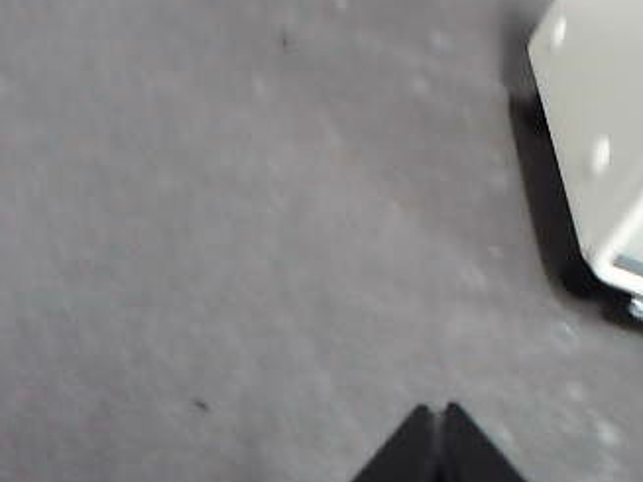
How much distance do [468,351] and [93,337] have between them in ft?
0.44

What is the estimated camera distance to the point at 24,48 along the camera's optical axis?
1.204ft

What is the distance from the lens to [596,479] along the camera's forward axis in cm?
30.5

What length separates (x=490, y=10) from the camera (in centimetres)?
61.8

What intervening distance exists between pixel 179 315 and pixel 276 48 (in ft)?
0.66

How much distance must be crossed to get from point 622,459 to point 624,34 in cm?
18.7

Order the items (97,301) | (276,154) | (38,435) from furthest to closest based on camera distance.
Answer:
1. (276,154)
2. (97,301)
3. (38,435)

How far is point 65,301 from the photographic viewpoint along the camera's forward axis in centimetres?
27.9

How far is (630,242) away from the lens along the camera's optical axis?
0.34m

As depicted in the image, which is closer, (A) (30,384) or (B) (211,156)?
(A) (30,384)

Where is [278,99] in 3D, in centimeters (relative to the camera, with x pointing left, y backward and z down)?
(2.0, -41.5, -6.5)

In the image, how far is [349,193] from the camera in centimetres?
37.9

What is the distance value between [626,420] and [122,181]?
0.21 meters

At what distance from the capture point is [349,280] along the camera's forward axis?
0.34 m

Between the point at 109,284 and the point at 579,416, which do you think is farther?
the point at 579,416

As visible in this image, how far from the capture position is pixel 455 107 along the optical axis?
1.576 ft

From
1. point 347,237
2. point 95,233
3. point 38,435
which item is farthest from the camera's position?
point 347,237

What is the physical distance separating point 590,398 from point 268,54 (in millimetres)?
227

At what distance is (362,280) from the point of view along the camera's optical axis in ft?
1.11

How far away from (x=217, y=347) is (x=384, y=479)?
0.19m

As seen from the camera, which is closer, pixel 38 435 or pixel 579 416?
pixel 38 435

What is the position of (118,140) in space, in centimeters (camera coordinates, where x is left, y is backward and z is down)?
(7.5, -34.7, -3.8)

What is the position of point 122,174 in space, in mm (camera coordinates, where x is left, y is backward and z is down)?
(70, -333, -24)
